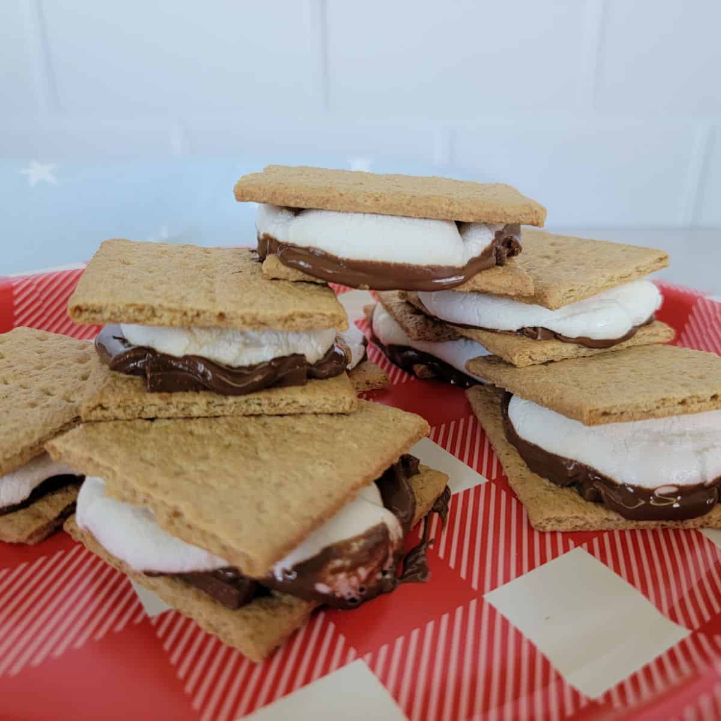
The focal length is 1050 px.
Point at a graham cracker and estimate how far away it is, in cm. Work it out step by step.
Position in the image: (243, 473)
Edges: (55, 458), (428, 429)
Apparent span = sqrt((428 - 55)^2 + (458 - 429)^2) = 374 px
Physical span: about 7.5 cm
Depth = focal length * physical span / apparent span = 1050 * 7.5 / 374 = 21.1 cm
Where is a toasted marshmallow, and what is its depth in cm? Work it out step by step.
Position in the image: (377, 237)
Edges: (256, 223), (487, 245)
Apparent span = sqrt((487 - 256)^2 + (245 - 223)^2) = 232 px
Physical span: about 5.3 cm
Depth = focal length * physical span / apparent span = 1050 * 5.3 / 232 = 24.0 cm
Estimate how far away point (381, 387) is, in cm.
29.9
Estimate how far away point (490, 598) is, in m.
0.22
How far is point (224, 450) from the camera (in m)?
0.22
